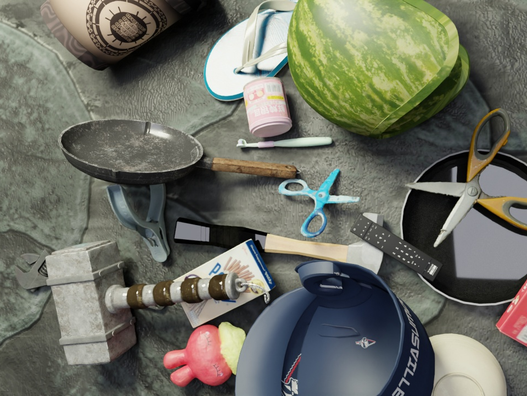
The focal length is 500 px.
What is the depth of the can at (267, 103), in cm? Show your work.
Opposite edges: (260, 77), (274, 136)
Real size across the view ≈ 9.5 cm
Size in the image = √((274 − 260)² + (136 − 77)²) = 61 px
Depth = focal length × real size ÷ size in the image = 500 × 9.5 ÷ 61 = 77.9 cm
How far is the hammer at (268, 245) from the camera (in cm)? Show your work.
Opposite edges: (175, 227), (382, 258)
Real size across the view ≈ 32.4 cm
Size in the image = √((382 − 175)² + (258 − 227)²) = 209 px
Depth = focal length × real size ÷ size in the image = 500 × 32.4 ÷ 209 = 77.5 cm
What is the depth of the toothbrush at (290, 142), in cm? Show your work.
Opposite edges: (237, 143), (333, 141)
Real size across the view ≈ 15.4 cm
Size in the image = √((333 − 237)² + (143 − 141)²) = 96 px
Depth = focal length × real size ÷ size in the image = 500 × 15.4 ÷ 96 = 80.2 cm
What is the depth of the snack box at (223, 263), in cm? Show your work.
Opposite edges: (182, 307), (265, 265)
Real size across the view ≈ 14.2 cm
Size in the image = √((265 − 182)² + (307 − 265)²) = 93 px
Depth = focal length × real size ÷ size in the image = 500 × 14.2 ÷ 93 = 76.3 cm
